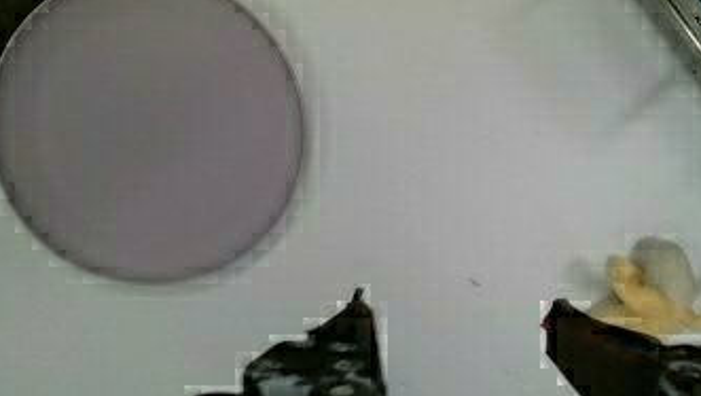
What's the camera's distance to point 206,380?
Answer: 51.3 cm
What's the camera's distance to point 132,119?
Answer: 47.8 cm
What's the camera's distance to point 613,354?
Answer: 14.7 cm
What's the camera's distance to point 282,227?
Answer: 52.0 cm
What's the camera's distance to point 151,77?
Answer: 47.8 cm
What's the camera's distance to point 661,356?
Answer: 13.0 cm
